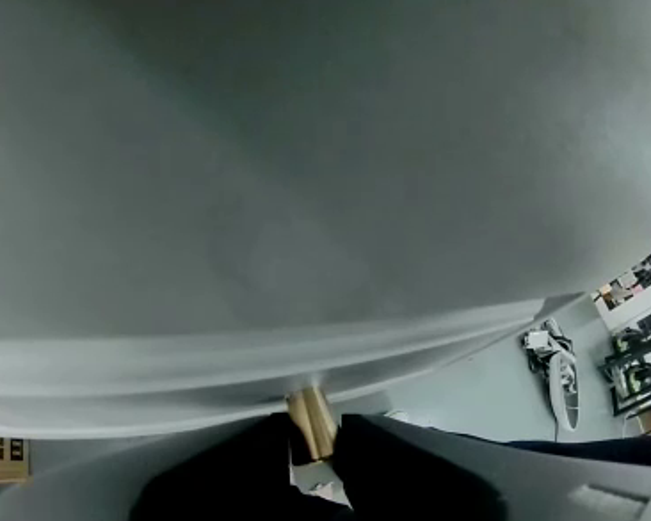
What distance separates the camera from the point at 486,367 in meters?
1.067

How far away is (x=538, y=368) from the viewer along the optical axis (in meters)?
1.203

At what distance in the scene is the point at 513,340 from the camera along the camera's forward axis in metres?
1.261

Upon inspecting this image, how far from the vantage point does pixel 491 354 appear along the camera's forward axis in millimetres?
1127

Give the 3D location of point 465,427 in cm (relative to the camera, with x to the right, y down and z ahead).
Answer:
(53.7, 62.1, 83.8)

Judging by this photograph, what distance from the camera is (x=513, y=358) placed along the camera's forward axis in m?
1.177

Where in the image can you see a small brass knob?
(312, 416)

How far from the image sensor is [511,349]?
121.4 centimetres

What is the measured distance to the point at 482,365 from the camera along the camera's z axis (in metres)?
1.062

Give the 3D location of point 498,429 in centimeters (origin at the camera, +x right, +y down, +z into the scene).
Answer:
(73.8, 69.2, 88.7)

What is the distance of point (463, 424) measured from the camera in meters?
0.845
